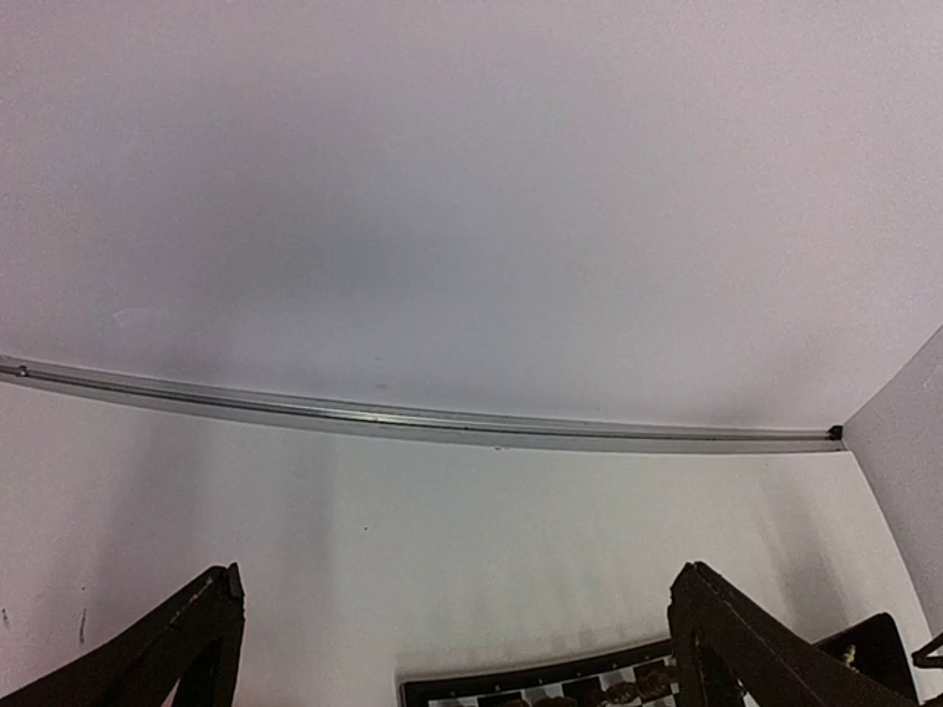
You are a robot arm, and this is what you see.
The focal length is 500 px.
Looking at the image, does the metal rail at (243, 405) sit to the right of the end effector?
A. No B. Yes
A
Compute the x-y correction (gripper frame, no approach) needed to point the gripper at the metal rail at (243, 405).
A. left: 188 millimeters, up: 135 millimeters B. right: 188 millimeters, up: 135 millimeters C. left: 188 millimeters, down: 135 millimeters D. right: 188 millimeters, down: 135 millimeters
C
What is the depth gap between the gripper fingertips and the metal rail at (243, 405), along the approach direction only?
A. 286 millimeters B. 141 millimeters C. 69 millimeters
A
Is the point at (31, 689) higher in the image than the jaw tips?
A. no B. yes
A
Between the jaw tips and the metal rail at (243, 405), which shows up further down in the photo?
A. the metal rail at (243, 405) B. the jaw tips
B
